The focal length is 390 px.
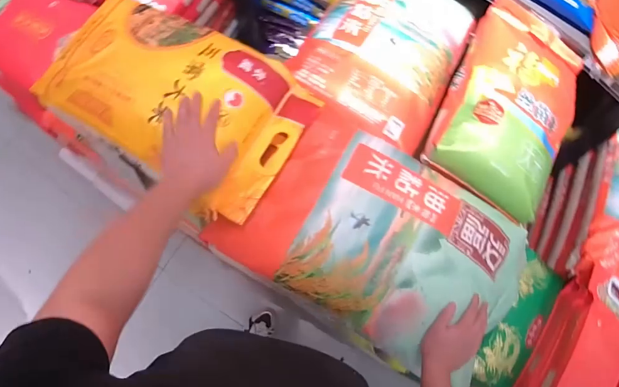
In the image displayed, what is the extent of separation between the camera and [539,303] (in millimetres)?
920

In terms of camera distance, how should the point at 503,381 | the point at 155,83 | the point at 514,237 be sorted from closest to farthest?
the point at 155,83 → the point at 514,237 → the point at 503,381

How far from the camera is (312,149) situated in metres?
0.752

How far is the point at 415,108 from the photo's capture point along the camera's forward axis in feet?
2.885

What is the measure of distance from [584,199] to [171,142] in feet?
3.955

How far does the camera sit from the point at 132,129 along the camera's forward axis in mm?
597

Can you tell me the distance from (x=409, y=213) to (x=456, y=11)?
700mm

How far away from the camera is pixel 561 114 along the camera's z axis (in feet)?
2.519

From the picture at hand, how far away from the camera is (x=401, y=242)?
66.3cm

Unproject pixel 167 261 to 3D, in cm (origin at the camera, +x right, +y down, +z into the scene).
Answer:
(-64.1, 31.2, 165.6)

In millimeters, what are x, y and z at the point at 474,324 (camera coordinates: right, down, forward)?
(306, 225, 623)

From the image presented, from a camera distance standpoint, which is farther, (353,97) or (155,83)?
(353,97)

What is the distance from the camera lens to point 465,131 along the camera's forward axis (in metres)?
0.739

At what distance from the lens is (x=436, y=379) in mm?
555

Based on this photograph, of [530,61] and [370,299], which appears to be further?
[530,61]

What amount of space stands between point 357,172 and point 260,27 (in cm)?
131.4

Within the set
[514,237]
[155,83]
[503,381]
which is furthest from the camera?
[503,381]

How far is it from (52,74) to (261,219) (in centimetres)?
51.4

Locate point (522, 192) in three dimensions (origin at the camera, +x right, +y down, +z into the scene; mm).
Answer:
(457, -5, 732)

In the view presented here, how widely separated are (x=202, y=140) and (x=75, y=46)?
366 millimetres

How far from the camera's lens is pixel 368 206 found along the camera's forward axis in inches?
27.18

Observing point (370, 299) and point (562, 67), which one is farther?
point (562, 67)

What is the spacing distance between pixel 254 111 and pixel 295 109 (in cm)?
9.2
